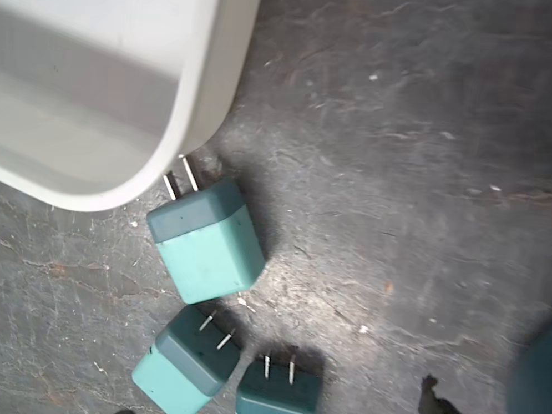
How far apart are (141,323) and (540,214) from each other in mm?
210

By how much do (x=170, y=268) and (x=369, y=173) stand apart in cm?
10.0

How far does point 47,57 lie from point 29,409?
0.755 ft

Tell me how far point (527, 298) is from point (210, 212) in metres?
0.141

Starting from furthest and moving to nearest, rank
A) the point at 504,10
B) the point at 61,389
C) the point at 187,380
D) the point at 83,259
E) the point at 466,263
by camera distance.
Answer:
the point at 61,389 → the point at 83,259 → the point at 187,380 → the point at 466,263 → the point at 504,10

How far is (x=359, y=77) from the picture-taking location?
159 millimetres

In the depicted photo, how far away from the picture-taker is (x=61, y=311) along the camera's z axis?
0.771 feet

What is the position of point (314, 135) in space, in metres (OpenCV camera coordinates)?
(0.017, -0.029, 0.169)

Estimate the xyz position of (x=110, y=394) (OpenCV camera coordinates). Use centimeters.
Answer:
(-10.9, 11.6, 23.9)

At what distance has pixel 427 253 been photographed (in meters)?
0.166

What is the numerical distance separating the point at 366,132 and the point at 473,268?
7.3 cm

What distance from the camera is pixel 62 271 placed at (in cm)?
22.7

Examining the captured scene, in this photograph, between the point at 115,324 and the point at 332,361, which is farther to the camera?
the point at 115,324

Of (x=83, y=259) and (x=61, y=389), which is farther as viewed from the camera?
(x=61, y=389)

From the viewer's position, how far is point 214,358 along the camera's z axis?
0.611ft

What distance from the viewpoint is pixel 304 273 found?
0.184 metres

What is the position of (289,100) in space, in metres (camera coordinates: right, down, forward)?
(0.006, -0.043, 0.168)

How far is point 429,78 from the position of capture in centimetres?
15.2

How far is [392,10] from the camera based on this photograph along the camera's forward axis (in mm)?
151

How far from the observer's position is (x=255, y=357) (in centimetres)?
20.2

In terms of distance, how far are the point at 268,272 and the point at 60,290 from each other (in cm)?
13.9

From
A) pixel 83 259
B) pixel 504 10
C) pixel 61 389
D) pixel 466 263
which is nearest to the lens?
pixel 504 10

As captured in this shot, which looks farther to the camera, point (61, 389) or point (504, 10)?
point (61, 389)
